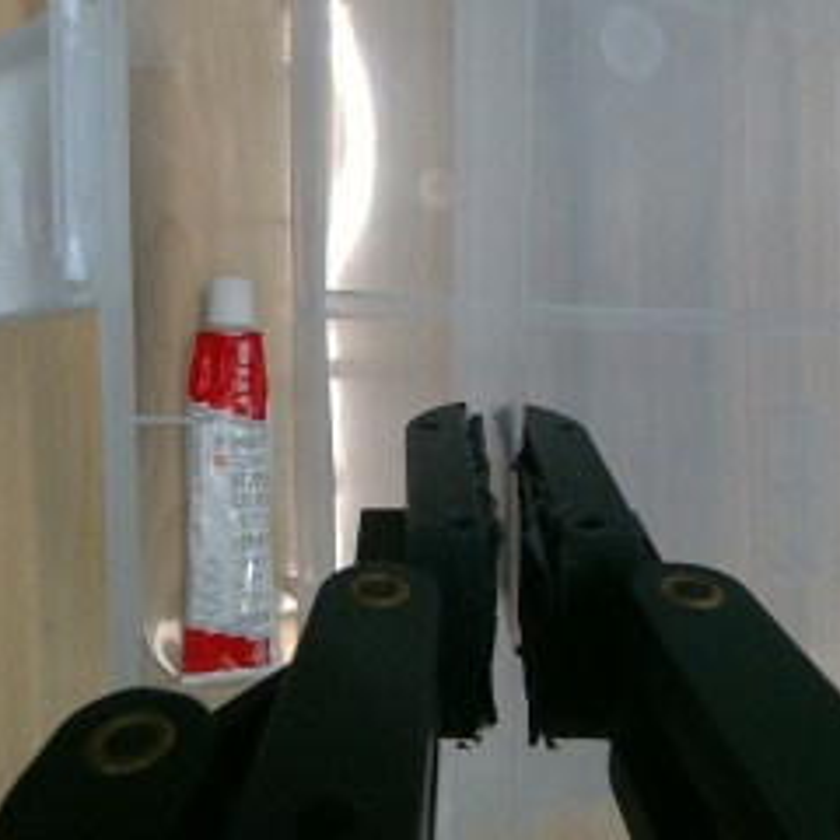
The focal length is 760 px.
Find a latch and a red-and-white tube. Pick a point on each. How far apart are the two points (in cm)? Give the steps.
Latch: at (22, 166), depth ≈ 18.4 cm
Red-and-white tube: at (229, 509), depth ≈ 23.2 cm
Difference in the image plane ≈ 9.7 cm
Depth difference = 23.2 - 18.4 = 4.8 cm
Straight-line distance = √(difference in the image plane² + depth difference²) = √(9.7² + 4.8²) = 10.8 cm
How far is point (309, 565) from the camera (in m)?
0.27
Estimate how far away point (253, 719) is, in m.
0.06
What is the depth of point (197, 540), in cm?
23.2
